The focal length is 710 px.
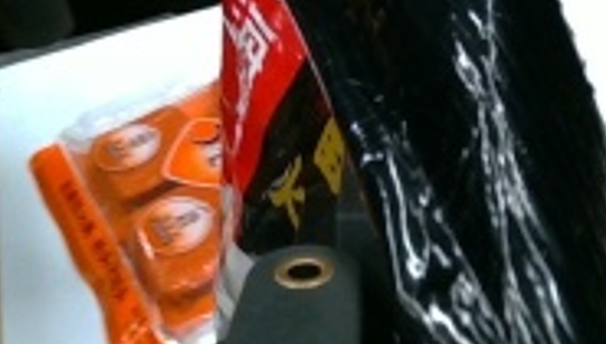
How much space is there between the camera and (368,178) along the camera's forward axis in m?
0.074

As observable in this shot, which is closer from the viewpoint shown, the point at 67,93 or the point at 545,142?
the point at 545,142

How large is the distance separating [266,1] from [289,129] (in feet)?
0.083

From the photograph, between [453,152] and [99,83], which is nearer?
[453,152]

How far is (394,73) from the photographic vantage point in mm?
79

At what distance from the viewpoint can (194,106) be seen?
1.435 ft

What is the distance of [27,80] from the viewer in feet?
1.660

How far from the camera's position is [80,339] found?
0.372 meters

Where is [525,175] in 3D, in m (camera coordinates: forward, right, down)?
(0.069, 0.022, 0.000)

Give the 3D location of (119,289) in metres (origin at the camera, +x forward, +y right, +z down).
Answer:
(0.375, -0.089, 0.057)

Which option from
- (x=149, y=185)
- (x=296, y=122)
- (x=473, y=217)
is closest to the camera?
(x=473, y=217)

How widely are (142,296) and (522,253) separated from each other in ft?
1.043

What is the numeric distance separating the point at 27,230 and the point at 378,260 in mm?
383

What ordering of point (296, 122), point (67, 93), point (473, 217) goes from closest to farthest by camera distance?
point (473, 217) < point (296, 122) < point (67, 93)

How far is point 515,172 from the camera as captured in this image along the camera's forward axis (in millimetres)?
69

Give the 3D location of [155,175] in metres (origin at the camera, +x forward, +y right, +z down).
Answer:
(0.401, -0.078, 0.001)

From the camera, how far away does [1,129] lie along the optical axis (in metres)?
0.478

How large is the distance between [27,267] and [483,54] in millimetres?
373

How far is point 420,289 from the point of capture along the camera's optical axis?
6.7 centimetres

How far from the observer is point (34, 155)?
0.454 m

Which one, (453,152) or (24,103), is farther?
(24,103)
